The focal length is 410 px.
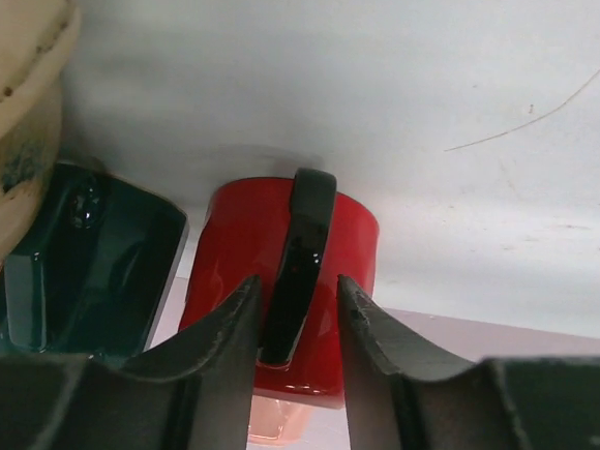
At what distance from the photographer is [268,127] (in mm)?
144

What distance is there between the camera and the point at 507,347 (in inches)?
14.35

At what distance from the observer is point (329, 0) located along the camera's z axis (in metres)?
0.095

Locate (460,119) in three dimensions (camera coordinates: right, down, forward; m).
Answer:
(0.050, -0.033, 0.124)

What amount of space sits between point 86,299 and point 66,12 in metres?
0.133

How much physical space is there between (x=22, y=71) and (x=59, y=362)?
0.192 feet

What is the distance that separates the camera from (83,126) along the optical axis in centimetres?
16.4

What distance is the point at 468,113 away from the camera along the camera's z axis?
0.121 metres

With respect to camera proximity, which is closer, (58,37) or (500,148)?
(58,37)

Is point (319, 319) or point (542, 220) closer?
point (319, 319)

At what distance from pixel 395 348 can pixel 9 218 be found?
11.0cm

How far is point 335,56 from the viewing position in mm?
111

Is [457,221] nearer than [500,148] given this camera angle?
No

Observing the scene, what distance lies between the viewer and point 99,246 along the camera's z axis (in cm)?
18.1

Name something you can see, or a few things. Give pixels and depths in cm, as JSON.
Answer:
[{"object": "teal mug", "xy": [84, 260], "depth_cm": 17.6}, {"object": "cream vessel", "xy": [11, 94], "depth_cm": 7.0}, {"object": "red mug", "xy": [229, 249], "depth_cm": 15.1}]

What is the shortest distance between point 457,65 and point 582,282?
18.6 cm

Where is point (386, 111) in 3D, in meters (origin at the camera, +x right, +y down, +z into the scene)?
(0.027, -0.036, 0.126)

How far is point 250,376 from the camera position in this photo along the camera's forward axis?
0.099 metres
